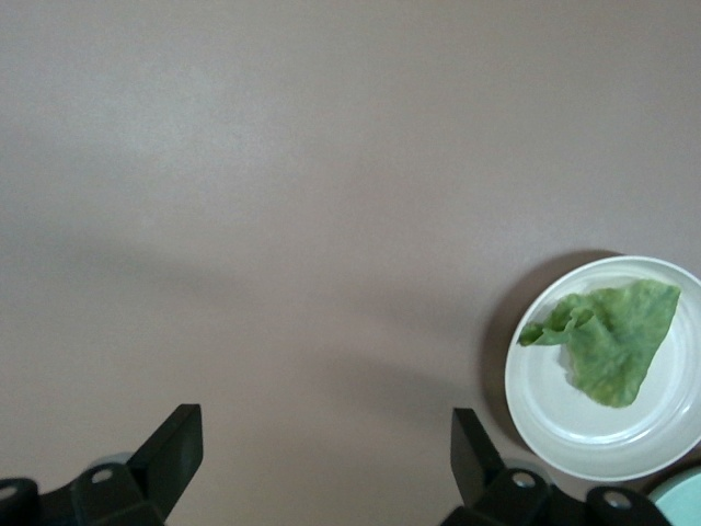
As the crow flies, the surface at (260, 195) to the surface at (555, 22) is 28 cm.
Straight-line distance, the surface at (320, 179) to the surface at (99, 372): 25 cm.
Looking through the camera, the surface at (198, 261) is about 35 cm away.
